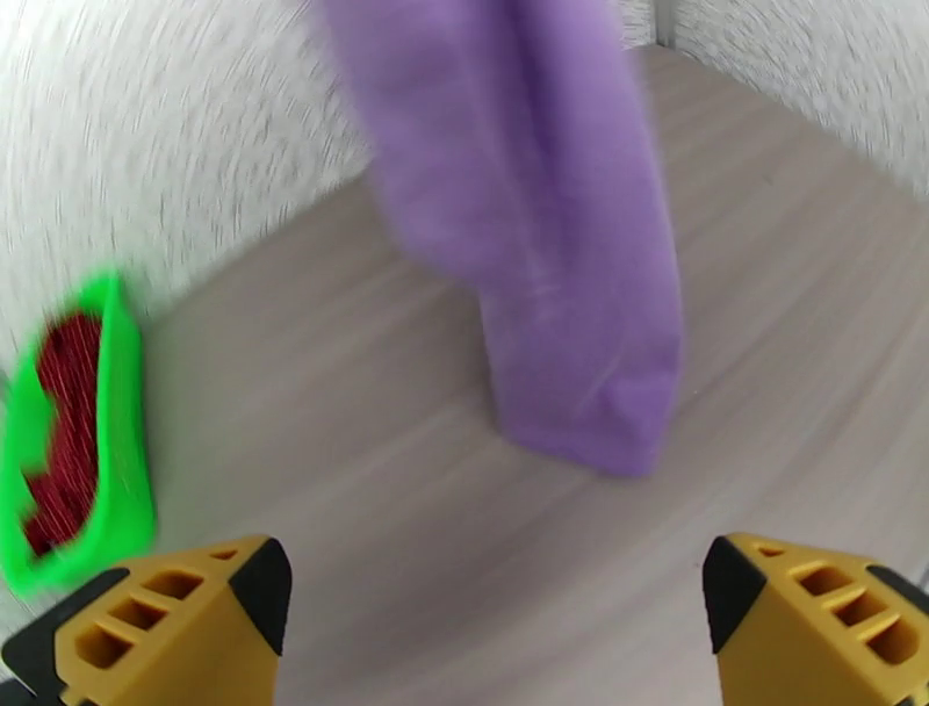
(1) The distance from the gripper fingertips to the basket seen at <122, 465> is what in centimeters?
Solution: 39.8 centimeters
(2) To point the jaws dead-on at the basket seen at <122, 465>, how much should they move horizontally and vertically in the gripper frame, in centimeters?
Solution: left: 31.4 centimeters / down: 16.0 centimeters
